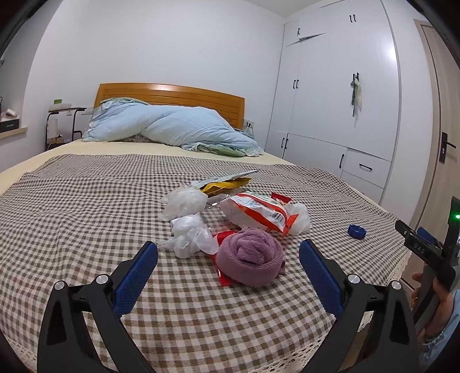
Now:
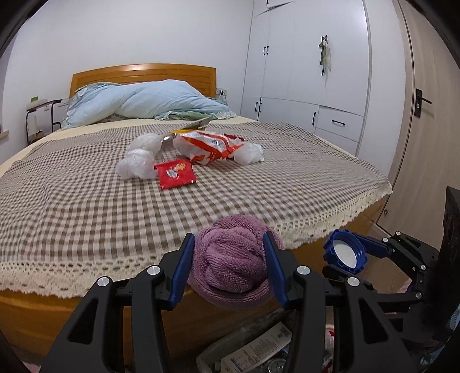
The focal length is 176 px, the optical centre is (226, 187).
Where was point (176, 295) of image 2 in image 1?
on the gripper
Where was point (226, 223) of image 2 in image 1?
moved
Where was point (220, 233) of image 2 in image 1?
moved
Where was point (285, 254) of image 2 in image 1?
on the gripper
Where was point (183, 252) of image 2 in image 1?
on the gripper
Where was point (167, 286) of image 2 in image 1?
on the gripper
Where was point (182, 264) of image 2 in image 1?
on the gripper
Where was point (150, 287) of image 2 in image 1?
on the gripper
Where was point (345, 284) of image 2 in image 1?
on the gripper
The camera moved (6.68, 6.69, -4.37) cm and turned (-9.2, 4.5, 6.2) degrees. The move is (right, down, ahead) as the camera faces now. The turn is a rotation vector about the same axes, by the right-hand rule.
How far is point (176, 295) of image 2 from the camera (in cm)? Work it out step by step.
In image 1: it moves with the camera, so can't triangulate
Depth ≈ 6.6 cm
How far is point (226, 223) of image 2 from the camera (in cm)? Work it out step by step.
In image 1: it moved, so can't triangulate
Depth ≈ 12.4 cm
